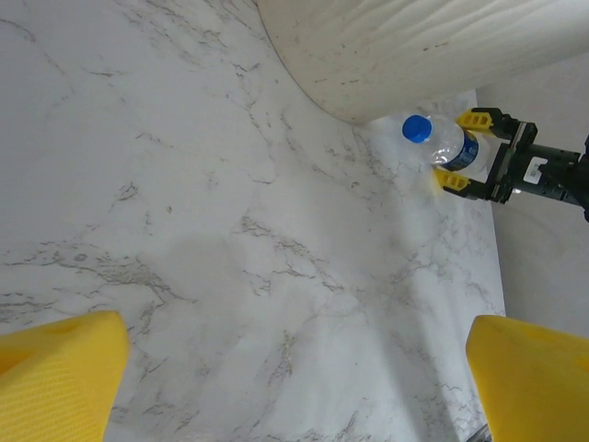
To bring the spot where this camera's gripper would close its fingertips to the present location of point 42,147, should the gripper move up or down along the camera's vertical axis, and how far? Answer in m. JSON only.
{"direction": "up", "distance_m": 0.066}

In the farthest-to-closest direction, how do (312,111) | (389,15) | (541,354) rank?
(312,111) > (389,15) > (541,354)

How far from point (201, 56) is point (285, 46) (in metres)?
0.077

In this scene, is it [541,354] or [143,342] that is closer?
[541,354]

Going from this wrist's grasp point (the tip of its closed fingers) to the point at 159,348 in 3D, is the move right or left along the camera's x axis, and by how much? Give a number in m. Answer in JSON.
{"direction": "left", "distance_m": 0.079}

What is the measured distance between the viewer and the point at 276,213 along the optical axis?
0.944 feet

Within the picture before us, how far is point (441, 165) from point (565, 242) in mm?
334

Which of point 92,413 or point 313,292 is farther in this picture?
point 313,292

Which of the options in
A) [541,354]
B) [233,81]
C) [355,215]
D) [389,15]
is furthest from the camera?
[355,215]

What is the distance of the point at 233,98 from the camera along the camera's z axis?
27.4cm

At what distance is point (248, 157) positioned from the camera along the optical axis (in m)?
0.276

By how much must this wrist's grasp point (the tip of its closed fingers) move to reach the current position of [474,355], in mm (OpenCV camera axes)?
(46, 5, -3)

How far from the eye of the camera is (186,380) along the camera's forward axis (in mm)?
217

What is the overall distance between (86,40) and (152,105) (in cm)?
4.8

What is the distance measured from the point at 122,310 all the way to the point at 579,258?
711 mm

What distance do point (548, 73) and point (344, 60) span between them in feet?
1.923

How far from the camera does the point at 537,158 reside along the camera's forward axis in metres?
0.407

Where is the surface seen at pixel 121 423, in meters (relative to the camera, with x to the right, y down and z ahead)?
(-0.091, 0.108, 0.189)

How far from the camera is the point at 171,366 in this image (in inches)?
8.35

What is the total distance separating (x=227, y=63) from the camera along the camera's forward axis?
0.276 m

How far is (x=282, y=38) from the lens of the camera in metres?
0.297

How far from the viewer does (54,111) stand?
0.189 m

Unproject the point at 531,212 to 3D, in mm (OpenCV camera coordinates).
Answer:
(441, -13, 661)

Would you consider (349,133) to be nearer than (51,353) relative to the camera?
No

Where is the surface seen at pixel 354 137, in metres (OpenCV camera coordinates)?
(0.065, -0.086, 0.379)

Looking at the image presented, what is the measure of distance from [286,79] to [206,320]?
0.214 m

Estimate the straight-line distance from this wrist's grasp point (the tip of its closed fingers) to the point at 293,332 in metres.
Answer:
0.195
